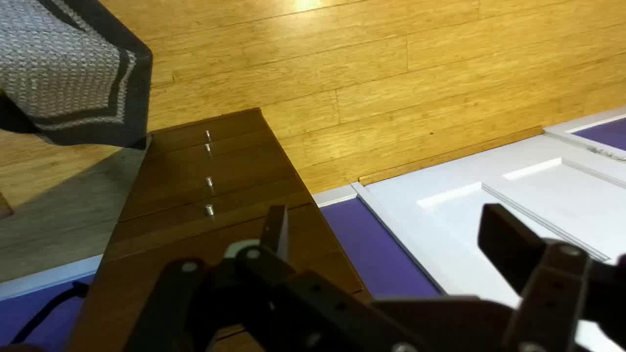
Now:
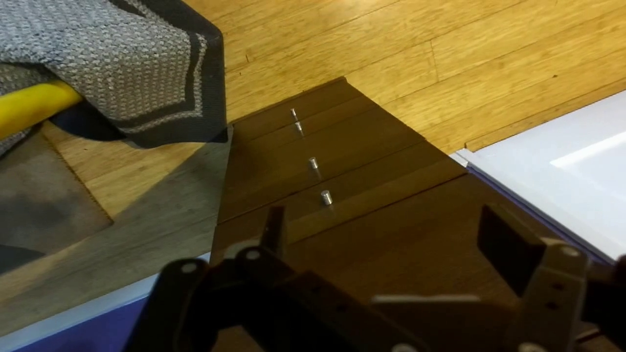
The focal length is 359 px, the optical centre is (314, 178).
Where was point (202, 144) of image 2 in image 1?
[119, 149]
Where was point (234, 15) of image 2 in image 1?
[165, 40]
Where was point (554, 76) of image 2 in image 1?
[431, 133]
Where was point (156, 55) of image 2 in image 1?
[84, 64]
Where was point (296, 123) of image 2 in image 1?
[207, 144]
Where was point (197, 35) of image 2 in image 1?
[128, 52]
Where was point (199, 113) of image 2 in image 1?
[120, 120]
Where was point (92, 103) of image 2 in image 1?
[12, 98]
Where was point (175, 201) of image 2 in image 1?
[84, 198]
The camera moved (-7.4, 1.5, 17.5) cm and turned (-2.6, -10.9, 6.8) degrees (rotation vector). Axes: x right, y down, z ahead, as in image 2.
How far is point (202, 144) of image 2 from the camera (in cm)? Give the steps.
Match in image 1: (119, 149)
Lens distortion: small
With the camera's turn undone = (119, 149) rotated by (2.6, 10.9, -6.8) degrees = (197, 153)
Disparity in y = 153 − 144 = 9 px, too small to triangulate
Depth ≈ 113.8 cm
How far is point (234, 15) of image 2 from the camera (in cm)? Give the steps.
Match in image 1: (165, 40)
Lens distortion: small
With the camera's turn undone = (165, 40) rotated by (2.6, 10.9, -6.8) degrees = (223, 44)
Disparity in y = 44 − 15 = 29 px
Pixels from centre = 44 − 178 = -134 px
Depth = (focal length × move down − pixels from centre × move ahead) / disparity = (359 × 1.5 − (-134) × 17.5) / 29 = (538.5 − (-2345)) / 29 = 2883.5 / 29 = 99.4 cm
